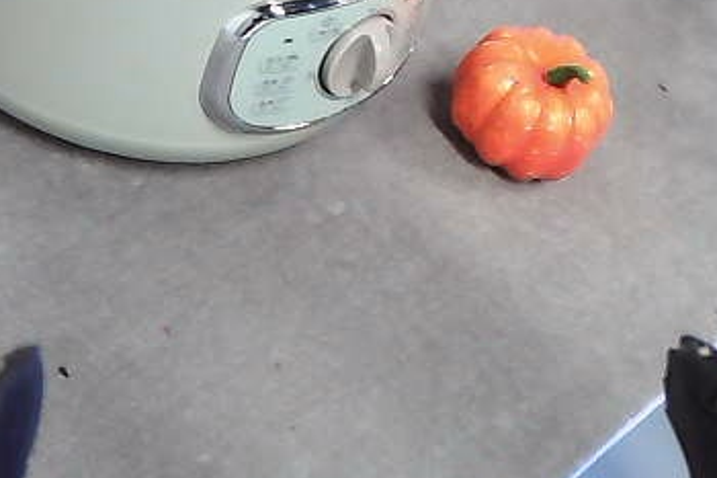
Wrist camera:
### What's the along-axis gap between the gripper tips and the knob at (365,58)?
A. 0.55 meters
B. 0.27 meters
C. 0.06 meters
D. 0.13 meters
B

### How far off are the gripper fingertips from the orange pumpkin at (533,99)?
A. 0.61 meters
B. 0.35 meters
B

